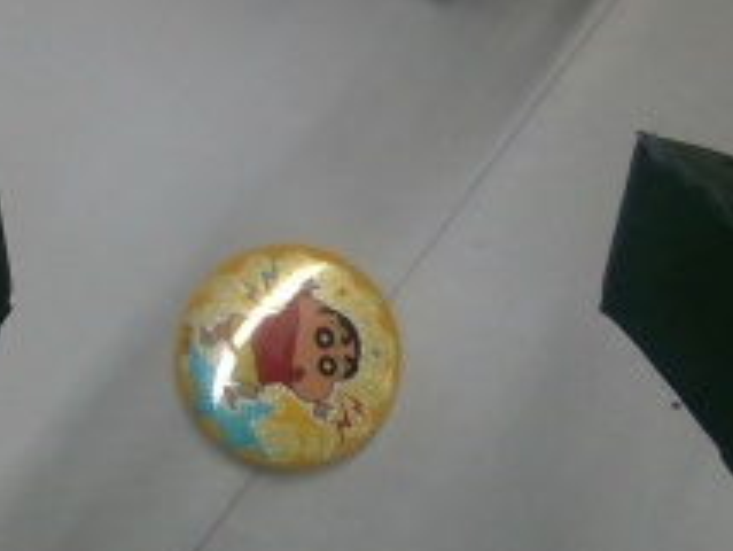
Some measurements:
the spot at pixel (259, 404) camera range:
0.141 meters
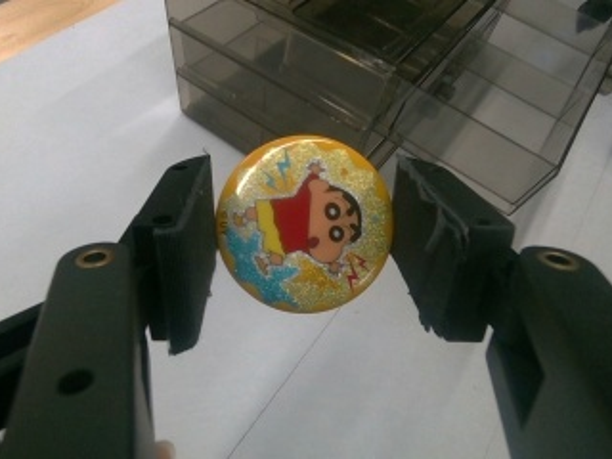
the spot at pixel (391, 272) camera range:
0.241 meters
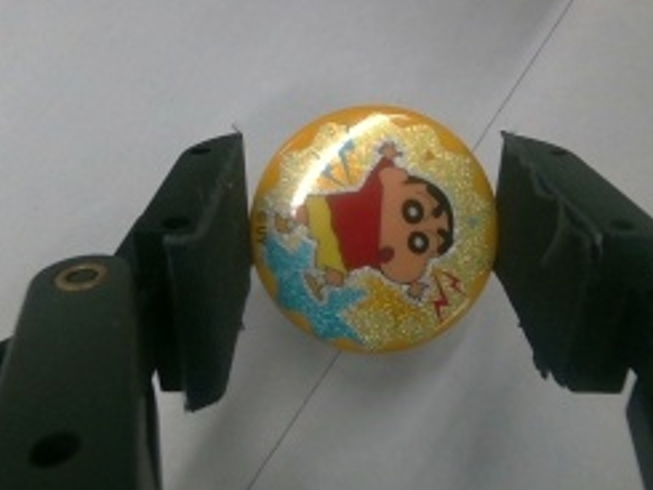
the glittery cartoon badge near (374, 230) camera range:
0.092 meters
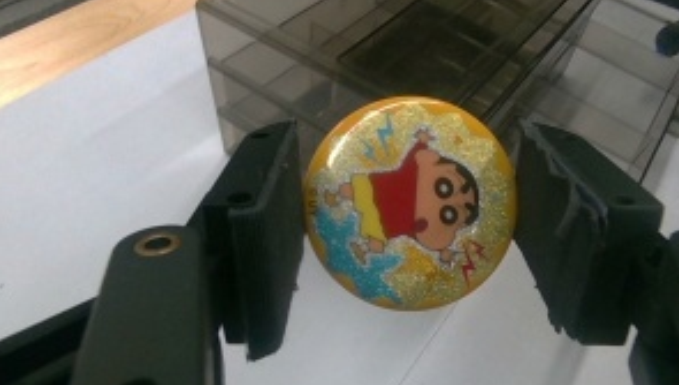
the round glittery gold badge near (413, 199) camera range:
0.101 meters
